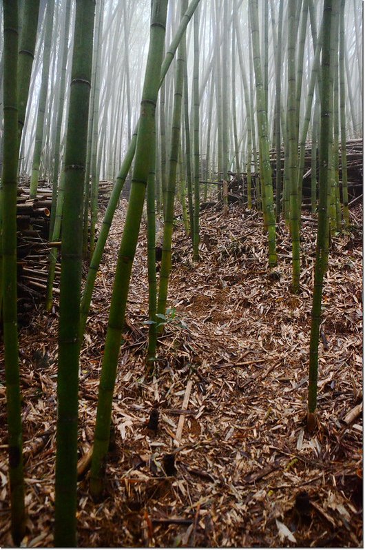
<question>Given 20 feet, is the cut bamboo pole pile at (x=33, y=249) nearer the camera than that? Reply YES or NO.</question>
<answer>YES</answer>
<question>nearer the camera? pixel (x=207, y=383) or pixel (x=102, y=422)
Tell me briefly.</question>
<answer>Pixel (x=102, y=422) is closest.</answer>
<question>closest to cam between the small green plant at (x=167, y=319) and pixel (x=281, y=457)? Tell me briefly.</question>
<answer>It looks like pixel (x=281, y=457) is nearer.</answer>
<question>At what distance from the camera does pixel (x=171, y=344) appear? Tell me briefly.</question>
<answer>Roughly 8.5 feet.</answer>
